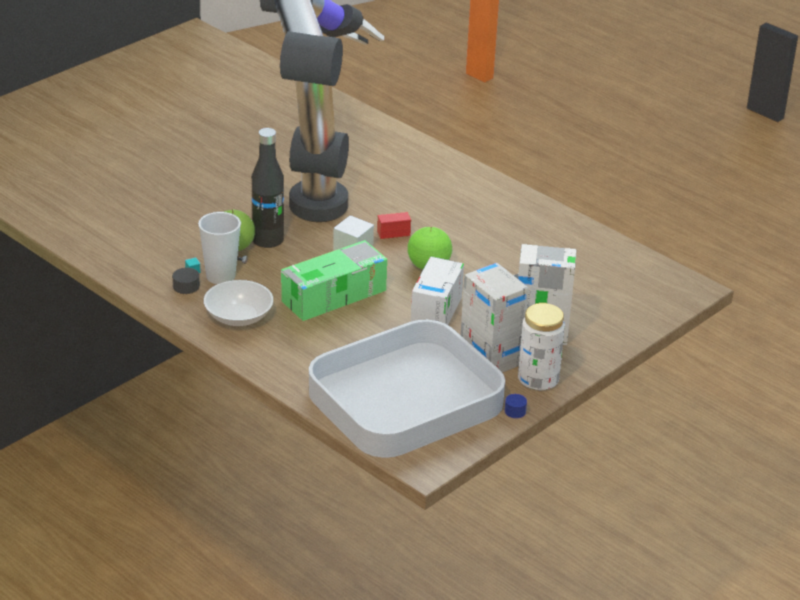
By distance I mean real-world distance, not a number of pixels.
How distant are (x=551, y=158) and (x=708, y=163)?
46.7cm

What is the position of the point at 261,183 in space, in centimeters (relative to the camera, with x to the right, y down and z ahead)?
(-25.2, -21.2, 343.3)

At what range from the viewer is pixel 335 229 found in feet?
11.41

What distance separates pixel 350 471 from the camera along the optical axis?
14.391 ft

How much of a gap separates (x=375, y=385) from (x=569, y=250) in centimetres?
41.0

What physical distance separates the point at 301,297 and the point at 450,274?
10.50 inches

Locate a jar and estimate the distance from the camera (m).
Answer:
(541, 346), 3.126 m

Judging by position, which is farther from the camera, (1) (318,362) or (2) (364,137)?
(2) (364,137)

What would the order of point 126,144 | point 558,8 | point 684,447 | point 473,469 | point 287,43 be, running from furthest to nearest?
point 558,8 → point 684,447 → point 126,144 → point 287,43 → point 473,469

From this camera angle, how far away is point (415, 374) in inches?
126.18

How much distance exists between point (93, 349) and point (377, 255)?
52.20 inches

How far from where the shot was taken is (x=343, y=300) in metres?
3.36

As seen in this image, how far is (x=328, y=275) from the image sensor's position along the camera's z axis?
3321 mm

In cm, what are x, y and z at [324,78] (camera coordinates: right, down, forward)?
(-13.4, -39.4, 334.9)

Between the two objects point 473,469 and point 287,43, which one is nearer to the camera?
point 473,469

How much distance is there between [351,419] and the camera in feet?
9.95

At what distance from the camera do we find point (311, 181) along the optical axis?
3565 mm

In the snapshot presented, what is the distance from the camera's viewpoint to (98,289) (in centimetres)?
341.0

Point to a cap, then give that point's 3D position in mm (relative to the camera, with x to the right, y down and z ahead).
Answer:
(515, 406), at (191, 176, 3108)
